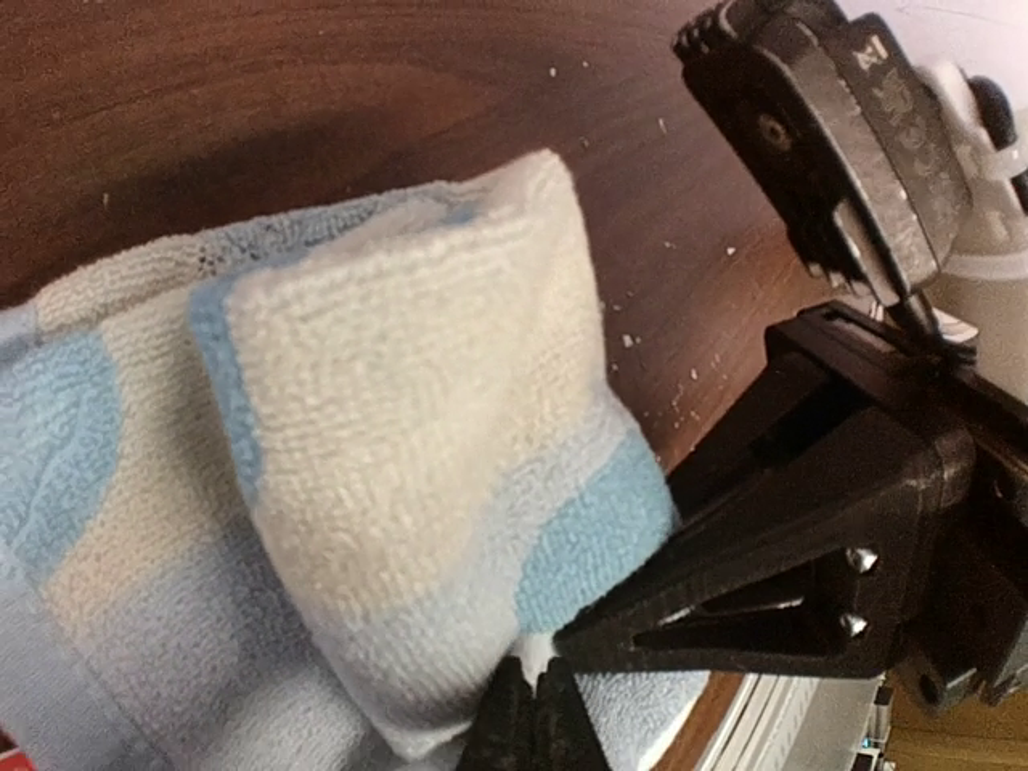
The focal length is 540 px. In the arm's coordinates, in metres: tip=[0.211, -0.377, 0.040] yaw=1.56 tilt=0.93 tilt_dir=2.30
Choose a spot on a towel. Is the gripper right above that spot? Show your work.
Towel: pixel (323, 456)
Where the gripper would land: (447, 648)
Error right in the picture ≈ -0.048 m
Error up in the picture ≈ 0.040 m
Picture right, in the arm's axes = (cos(yaw), sin(yaw)) = (cos(1.56), sin(1.56)) = (0.011, 1.000)
Picture up, in the arm's axes = (-sin(yaw), cos(yaw)) = (-1.000, 0.011)
Move = error right · picture right + error up · picture up = -0.048 · (0.011, 1.000) + 0.040 · (-1.000, 0.011) = (-0.041, -0.048) m
Target = tip + move = (0.211, -0.377) + (-0.041, -0.048) = (0.170, -0.425) m
Distance to move = √((-0.041)² + (-0.048)²) = 0.063 m
Lined up (within 0.02 m)? 0.063 ≥ 0.02, so no
